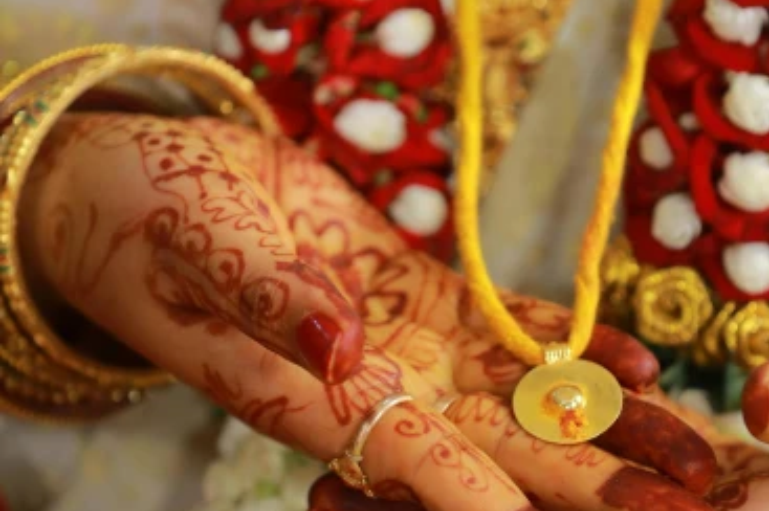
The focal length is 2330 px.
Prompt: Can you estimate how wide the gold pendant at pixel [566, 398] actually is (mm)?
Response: Approx. 24 mm.

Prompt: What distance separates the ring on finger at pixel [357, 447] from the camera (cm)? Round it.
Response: Approx. 51 cm.

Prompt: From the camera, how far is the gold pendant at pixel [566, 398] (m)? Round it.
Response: Approx. 0.51 m.

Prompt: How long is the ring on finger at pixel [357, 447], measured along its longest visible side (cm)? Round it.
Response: Approx. 2 cm.

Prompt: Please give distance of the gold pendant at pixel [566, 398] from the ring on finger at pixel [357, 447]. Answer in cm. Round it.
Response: Approx. 5 cm.

